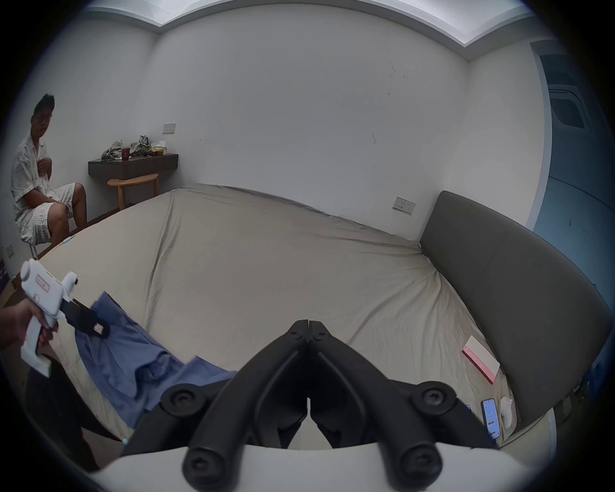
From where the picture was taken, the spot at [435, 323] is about 55.1 cm away.
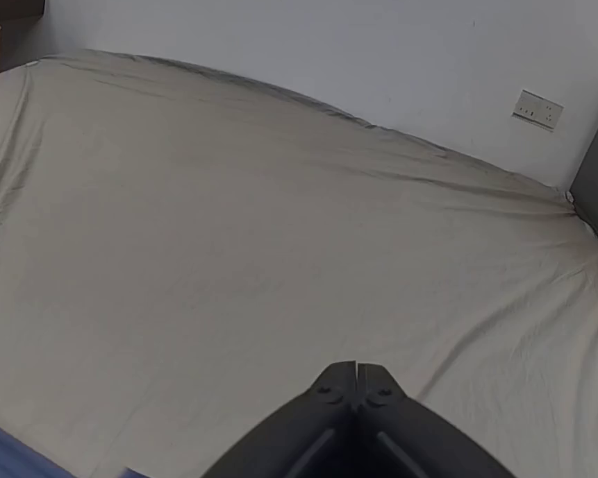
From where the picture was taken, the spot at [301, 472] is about 7.1 cm away.
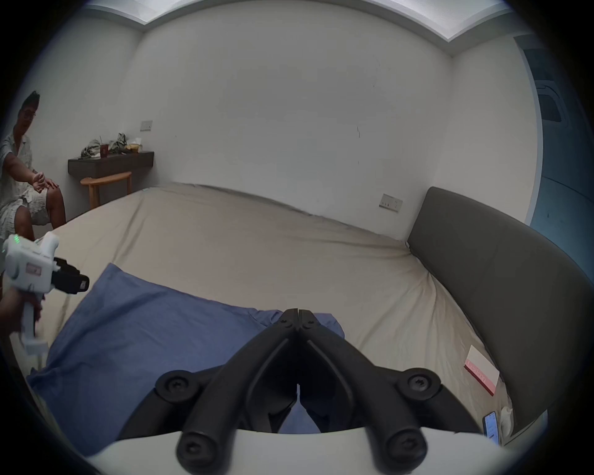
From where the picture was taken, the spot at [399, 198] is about 114.4 cm away.
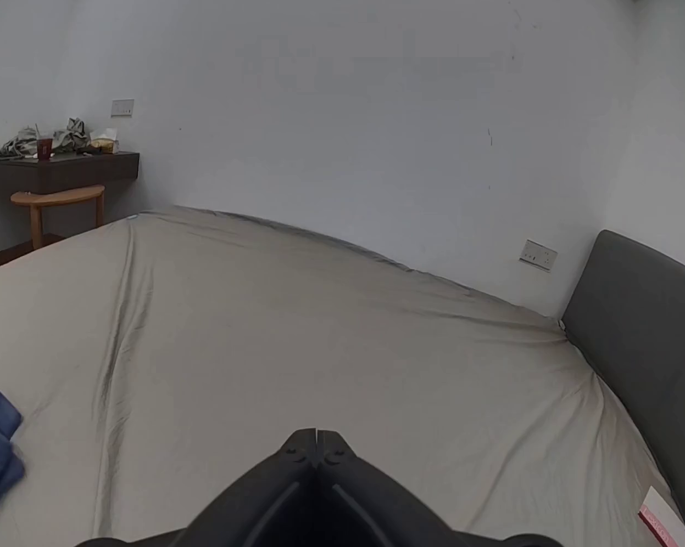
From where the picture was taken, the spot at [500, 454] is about 46.5 cm away.
